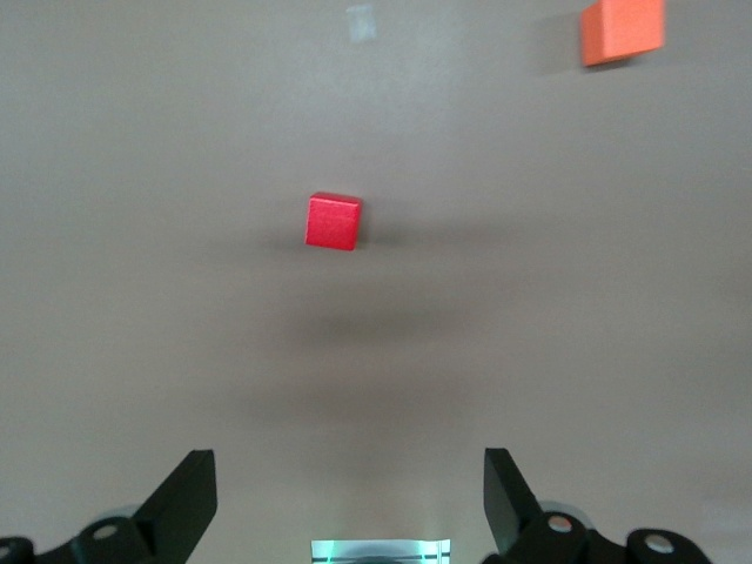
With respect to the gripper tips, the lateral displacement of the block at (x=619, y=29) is 21.8 centimeters right.
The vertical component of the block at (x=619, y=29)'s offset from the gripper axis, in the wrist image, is 26.5 centimeters up.
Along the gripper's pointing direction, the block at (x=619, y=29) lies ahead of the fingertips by 25.2 centimeters.
